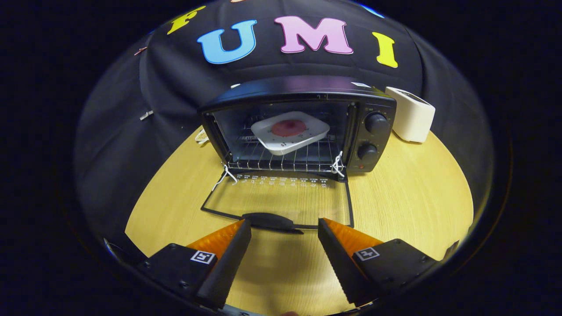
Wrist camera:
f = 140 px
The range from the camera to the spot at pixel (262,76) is 0.569 m.
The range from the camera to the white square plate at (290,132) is 0.290 m.
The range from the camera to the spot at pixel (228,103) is 0.187 m.
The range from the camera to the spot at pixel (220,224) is 0.234 m.
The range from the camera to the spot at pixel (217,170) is 0.350 m.
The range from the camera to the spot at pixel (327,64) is 0.505 m.
